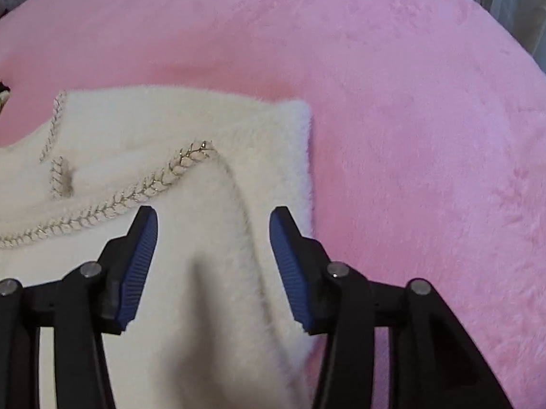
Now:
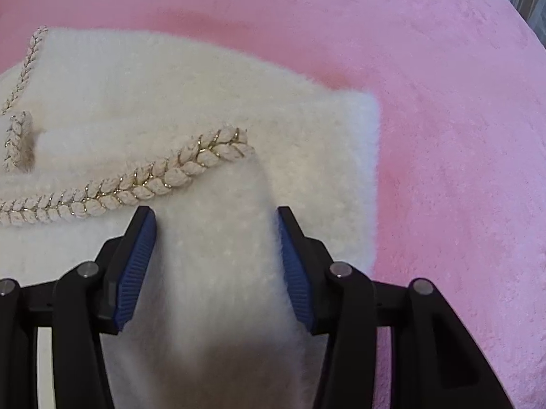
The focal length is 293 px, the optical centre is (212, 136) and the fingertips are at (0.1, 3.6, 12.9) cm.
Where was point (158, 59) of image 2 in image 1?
[155, 104]
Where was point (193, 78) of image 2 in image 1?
[181, 114]
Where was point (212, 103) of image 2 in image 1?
[195, 128]
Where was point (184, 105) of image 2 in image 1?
[177, 134]
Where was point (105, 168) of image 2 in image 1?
[125, 181]
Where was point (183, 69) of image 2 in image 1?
[174, 108]
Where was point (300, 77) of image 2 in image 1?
[252, 99]
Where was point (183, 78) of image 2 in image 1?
[175, 115]
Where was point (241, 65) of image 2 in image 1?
[214, 98]
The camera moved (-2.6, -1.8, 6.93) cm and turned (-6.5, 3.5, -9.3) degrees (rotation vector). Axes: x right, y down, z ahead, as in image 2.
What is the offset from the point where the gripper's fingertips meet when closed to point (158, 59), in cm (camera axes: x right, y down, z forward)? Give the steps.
In image 1: (155, 104)
Lens distortion: too large to triangulate
Depth by eye ≈ 18.9 cm
Right of the camera ≈ -3.6 cm
Down from the camera ≈ -5.2 cm
From the fingertips = (right, down, depth) - fingertips = (-3.6, -5.2, 18.9) - (0.1, 3.6, 12.9) = (-3.7, -8.8, 6.0) cm
Between the fingers? no
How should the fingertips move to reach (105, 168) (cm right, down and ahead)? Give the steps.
In image 1: (125, 181)
Lens distortion: small
With the camera's turn undone = (125, 181) rotated by (6.5, -3.5, 9.3) degrees = (102, 132)
Shift in y = 132 - 168 = -36 px
Pixels from centre = 132 - 136 = -4 px
Depth = (focal length * move down - pixels from centre * move ahead) / shift = (293 * (-1.8) - (-4) * 6.93) / (-36) = (-527.4 - (-27.72)) / (-36) = -499.68 / (-36) = 13.9 cm
Right of the camera ≈ -5.4 cm
Down from the camera ≈ 1.6 cm
From the fingertips = (right, down, depth) - fingertips = (-5.4, 1.6, 13.9) - (0.1, 3.6, 12.9) = (-5.5, -2.0, 1.0) cm
Between the fingers? no
